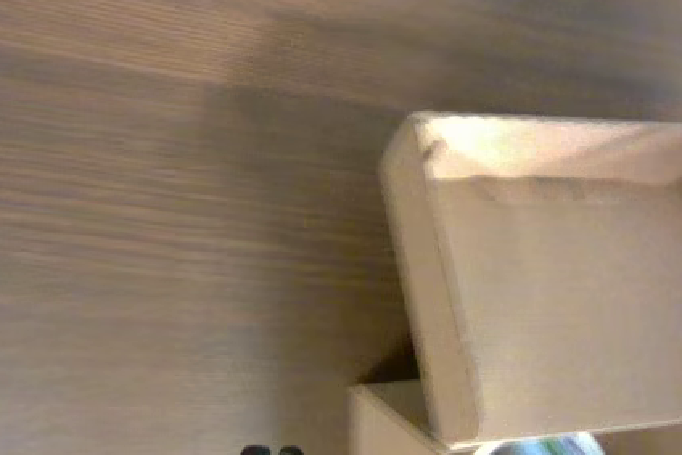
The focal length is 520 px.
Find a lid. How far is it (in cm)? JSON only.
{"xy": [594, 233], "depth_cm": 26.6}
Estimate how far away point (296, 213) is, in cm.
29.2
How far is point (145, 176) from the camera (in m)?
0.27
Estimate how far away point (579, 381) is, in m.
0.23
